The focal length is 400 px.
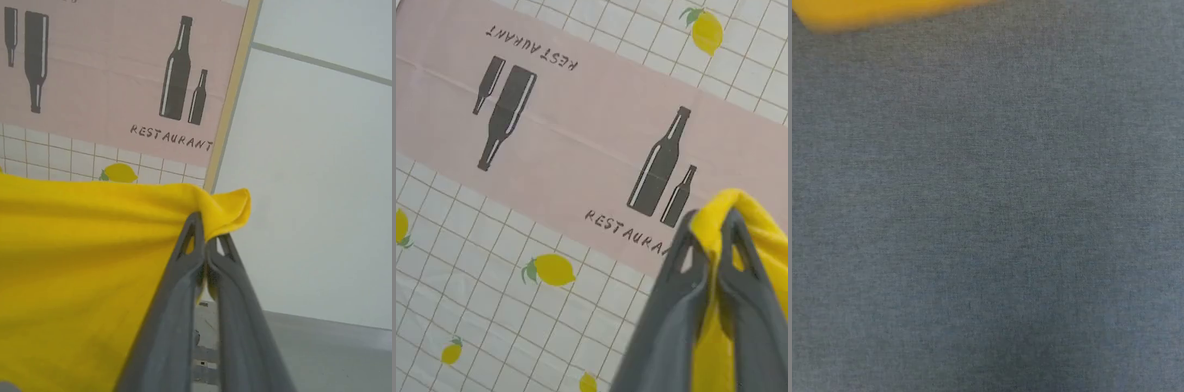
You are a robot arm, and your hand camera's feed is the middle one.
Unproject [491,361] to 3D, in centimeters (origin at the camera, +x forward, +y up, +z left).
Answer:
(70.6, -27.3, 15.9)

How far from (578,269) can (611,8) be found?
0.428 m

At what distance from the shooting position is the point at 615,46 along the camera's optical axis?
64.9 centimetres

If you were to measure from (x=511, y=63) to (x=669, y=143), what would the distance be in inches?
11.83

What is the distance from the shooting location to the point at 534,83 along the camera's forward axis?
0.693 meters

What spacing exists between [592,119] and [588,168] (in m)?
0.080

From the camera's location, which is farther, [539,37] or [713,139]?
[539,37]

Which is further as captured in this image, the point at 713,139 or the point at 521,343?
the point at 521,343

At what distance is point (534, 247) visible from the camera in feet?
2.253

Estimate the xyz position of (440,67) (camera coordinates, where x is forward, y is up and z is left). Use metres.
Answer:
(0.750, 0.221, 0.250)

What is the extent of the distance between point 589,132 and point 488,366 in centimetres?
42.1

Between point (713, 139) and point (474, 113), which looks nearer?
point (713, 139)

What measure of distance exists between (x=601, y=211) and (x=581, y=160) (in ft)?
0.295

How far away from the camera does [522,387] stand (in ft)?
2.251

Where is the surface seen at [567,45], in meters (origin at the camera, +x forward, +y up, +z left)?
(0.676, 0.249, 0.039)

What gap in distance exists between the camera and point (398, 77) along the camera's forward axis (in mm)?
777

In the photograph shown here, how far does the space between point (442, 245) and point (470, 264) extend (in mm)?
58

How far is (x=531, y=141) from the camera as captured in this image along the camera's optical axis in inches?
27.26

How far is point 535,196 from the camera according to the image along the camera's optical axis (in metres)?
0.688

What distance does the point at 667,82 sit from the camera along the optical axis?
62.0cm

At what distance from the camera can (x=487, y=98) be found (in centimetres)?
72.0
